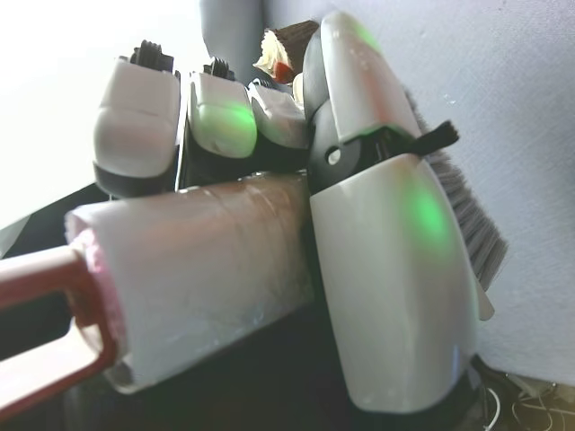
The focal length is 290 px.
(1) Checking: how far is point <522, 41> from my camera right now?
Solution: ~15.6 cm
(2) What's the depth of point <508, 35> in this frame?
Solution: ~16.1 cm
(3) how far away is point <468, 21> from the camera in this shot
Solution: ~17.6 cm
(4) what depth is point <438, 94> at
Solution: ~23.1 cm
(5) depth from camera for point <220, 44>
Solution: ~45.0 cm
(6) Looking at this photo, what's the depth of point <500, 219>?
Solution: ~24.3 cm
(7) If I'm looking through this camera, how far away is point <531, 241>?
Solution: ~22.6 cm
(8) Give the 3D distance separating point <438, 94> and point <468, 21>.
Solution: ~6.1 cm
